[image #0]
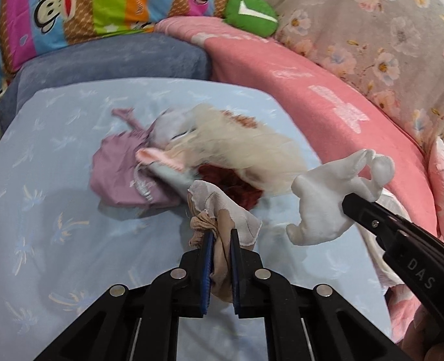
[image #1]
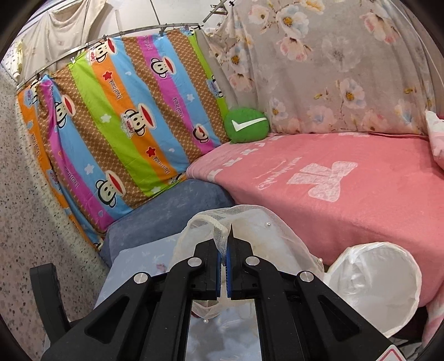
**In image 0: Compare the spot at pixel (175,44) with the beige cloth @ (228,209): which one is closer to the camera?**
beige cloth @ (228,209)

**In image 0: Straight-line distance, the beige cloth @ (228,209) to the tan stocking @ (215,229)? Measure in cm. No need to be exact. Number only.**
2

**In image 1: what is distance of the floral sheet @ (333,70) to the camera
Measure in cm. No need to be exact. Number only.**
61

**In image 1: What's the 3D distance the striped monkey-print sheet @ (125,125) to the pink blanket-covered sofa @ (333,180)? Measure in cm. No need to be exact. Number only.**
109

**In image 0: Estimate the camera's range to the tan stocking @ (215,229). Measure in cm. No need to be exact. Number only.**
12

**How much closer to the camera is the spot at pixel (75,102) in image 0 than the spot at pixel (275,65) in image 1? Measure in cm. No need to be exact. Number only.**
56

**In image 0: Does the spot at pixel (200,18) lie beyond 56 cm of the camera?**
yep

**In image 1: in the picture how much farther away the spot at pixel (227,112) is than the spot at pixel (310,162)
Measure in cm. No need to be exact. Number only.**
67

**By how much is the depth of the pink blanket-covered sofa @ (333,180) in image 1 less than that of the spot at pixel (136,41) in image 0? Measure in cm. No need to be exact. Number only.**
13

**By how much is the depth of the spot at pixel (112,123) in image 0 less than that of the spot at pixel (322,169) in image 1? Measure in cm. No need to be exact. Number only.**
30

